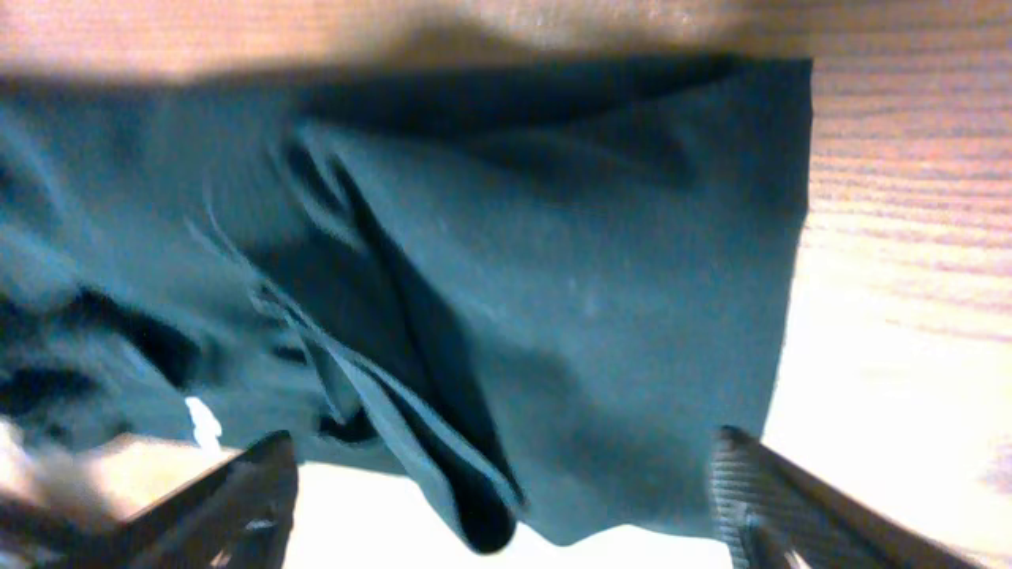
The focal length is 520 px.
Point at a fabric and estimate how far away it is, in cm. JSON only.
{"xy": [448, 267], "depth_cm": 14.1}
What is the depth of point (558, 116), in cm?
15.4
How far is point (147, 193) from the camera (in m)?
0.183
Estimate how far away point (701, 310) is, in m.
0.135
